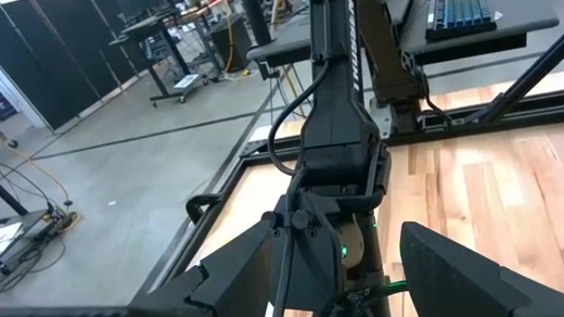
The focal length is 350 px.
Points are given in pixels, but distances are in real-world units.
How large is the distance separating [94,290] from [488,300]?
234.4 cm

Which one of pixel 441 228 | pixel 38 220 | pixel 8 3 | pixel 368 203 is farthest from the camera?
pixel 8 3

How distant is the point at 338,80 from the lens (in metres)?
0.306

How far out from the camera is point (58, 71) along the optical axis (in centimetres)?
482.2

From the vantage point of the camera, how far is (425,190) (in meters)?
0.536

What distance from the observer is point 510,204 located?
454 mm

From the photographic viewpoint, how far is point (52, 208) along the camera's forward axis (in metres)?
2.800

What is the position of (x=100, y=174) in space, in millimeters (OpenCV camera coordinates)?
(-1688, 151, 3382)

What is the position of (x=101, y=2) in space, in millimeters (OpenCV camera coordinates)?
(-2459, -2125, 5050)

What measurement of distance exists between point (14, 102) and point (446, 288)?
5949mm

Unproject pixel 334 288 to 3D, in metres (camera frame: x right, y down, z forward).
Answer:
(0.033, 0.081, 0.214)

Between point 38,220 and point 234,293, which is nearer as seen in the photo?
point 234,293

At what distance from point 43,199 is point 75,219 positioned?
0.634 m

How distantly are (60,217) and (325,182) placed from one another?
304.1 cm

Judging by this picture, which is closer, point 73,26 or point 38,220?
point 38,220

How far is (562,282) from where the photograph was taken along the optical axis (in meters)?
0.347

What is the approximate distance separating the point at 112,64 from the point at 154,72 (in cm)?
127.4

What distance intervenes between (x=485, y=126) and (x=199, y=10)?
4.323 meters

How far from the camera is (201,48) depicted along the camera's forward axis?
187.49 inches

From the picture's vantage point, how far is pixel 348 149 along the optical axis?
284 mm

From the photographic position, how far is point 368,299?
0.833 ft

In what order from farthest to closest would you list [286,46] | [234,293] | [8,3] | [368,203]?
1. [8,3]
2. [286,46]
3. [368,203]
4. [234,293]

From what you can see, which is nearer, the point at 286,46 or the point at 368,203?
the point at 368,203
